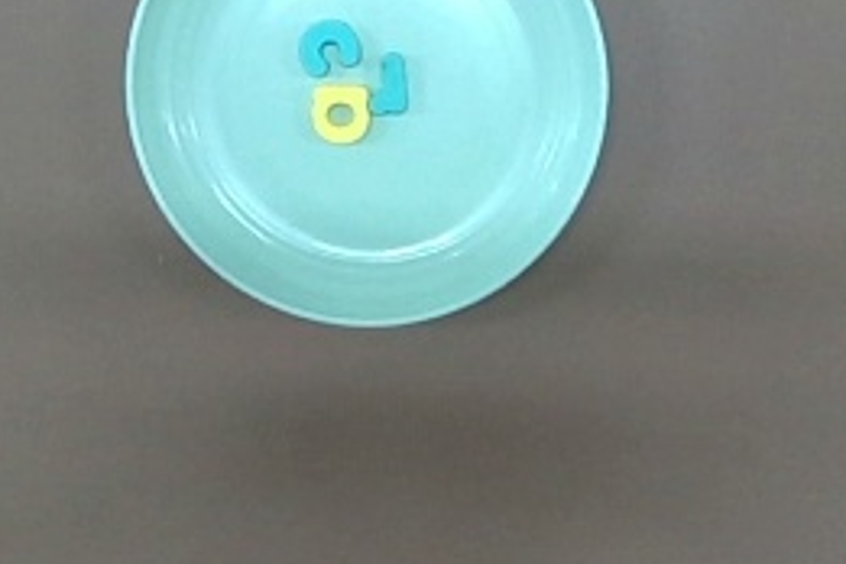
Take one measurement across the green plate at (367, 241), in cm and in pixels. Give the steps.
Real size ≈ 19.6 cm
Opposite edges: (128, 85), (607, 85)
Size in the image = 607 − 128 = 479 px
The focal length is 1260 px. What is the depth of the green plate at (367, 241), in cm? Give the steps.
Depth = focal length × real size ÷ size in the image = 1260 × 19.6 ÷ 479 = 51.6 cm
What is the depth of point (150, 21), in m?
0.512
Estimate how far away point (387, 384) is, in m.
0.559
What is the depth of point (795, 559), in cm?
56.6
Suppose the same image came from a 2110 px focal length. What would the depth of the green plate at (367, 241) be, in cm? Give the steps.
Depth = focal length × real size ÷ size in the image = 2110 × 19.6 ÷ 479 = 86.3 cm
